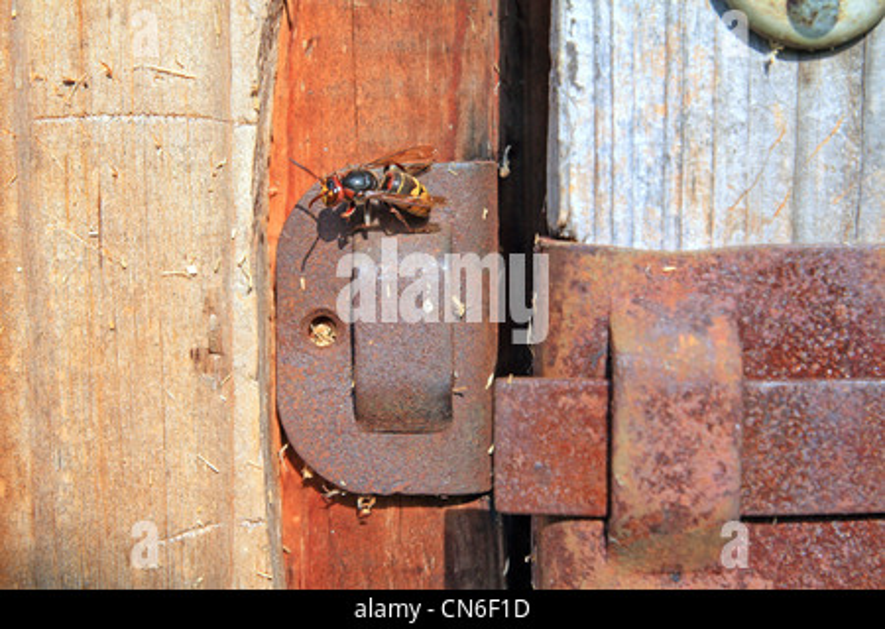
Please identify which of the rusty metal latch at <384, 360> and point <858, 10> is nearest the camera. point <858, 10>
Give me the direct distance from point <817, 240> to the rusty metal latch at <384, 360>. Roughly is fine. around 3 inches
the depth at point <817, 240>? Roughly is fine. around 7 inches
Depth estimate for the wasp, please. Roughly is fine. around 8 inches
